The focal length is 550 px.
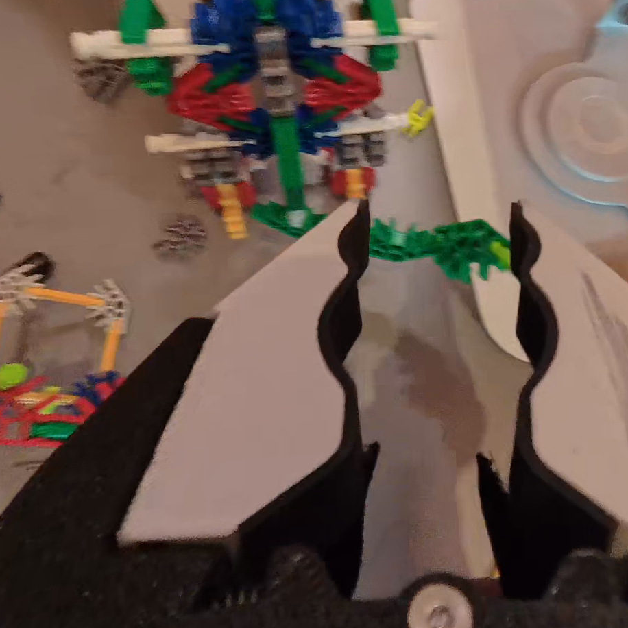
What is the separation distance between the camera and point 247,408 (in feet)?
0.273

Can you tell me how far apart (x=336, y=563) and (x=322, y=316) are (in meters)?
0.157

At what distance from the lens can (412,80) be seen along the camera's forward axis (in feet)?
0.906

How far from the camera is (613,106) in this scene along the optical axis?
0.254 metres

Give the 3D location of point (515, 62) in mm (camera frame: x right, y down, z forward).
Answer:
(109, -136, 273)

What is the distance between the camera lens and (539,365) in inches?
3.69

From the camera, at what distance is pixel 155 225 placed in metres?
0.262

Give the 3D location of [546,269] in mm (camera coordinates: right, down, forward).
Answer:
(45, -8, 99)

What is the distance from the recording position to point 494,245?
0.568ft

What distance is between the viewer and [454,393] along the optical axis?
0.236 metres

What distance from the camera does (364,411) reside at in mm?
237

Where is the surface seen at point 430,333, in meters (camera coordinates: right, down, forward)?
(0.054, 0.009, 0.243)

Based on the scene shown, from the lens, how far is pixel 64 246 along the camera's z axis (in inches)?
10.25
